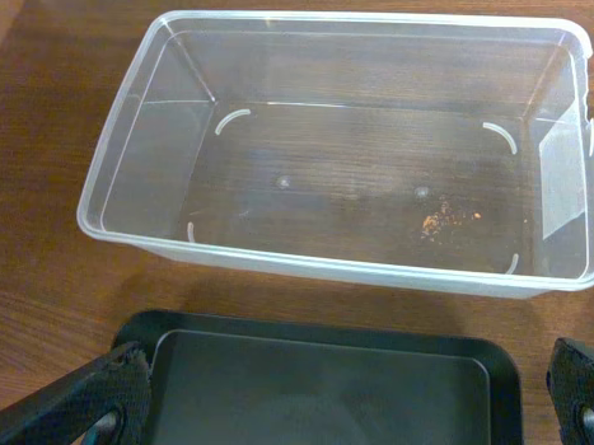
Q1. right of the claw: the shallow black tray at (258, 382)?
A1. nope

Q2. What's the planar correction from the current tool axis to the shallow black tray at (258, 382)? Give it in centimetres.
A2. 6.9 cm to the left, 16.9 cm down

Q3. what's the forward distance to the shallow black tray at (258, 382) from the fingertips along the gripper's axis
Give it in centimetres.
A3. approximately 14.6 cm

